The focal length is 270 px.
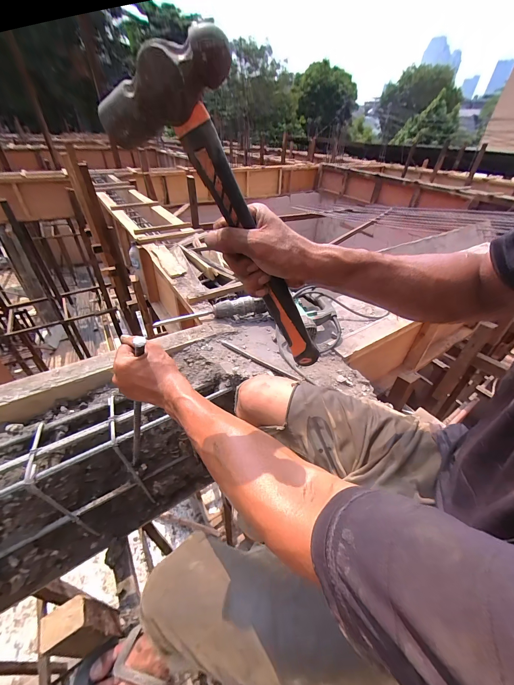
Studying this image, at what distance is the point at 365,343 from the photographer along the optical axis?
0.78 metres

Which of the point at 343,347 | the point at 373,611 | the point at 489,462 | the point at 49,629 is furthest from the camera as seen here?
the point at 343,347

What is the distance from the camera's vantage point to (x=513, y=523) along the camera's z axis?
0.618ft

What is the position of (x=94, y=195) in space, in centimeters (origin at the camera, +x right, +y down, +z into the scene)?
(-108.8, -98.3, 177.4)

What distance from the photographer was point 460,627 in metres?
0.11

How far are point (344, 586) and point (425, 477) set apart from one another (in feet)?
0.92

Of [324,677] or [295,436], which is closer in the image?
[324,677]

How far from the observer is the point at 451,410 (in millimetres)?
2301

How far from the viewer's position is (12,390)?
1.942ft

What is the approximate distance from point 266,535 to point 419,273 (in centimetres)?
31.7

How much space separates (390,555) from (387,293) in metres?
0.26

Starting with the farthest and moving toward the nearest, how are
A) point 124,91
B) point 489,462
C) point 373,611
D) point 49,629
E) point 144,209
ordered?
point 144,209, point 49,629, point 489,462, point 124,91, point 373,611

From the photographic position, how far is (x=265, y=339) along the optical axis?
80.0 centimetres

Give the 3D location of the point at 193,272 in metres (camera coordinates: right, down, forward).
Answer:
(-0.268, -0.296, 1.114)

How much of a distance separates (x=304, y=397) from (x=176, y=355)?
1.354 feet

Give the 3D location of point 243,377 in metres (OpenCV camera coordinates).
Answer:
(-0.035, 0.089, 0.676)

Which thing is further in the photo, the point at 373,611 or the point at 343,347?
the point at 343,347

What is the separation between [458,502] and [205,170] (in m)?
0.41

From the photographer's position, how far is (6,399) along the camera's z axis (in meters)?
0.58

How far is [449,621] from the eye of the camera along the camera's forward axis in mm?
115

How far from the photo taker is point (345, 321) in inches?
34.89

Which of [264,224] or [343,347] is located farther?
[343,347]

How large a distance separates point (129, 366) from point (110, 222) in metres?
1.82
